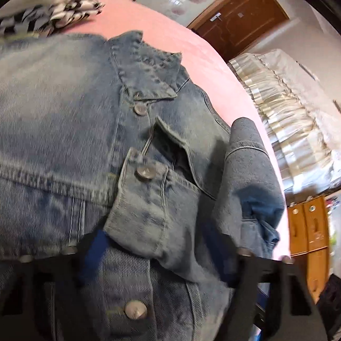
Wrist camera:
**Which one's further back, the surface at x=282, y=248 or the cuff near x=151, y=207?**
the surface at x=282, y=248

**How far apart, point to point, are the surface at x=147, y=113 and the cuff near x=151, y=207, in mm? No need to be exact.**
~96 millimeters

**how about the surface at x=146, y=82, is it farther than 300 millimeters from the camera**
no

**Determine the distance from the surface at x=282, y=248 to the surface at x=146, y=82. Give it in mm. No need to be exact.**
~426 millimeters

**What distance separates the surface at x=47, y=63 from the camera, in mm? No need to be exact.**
~96 millimeters

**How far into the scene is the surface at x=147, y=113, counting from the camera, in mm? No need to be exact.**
~156 millimeters

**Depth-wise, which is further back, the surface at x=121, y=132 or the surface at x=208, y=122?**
the surface at x=208, y=122

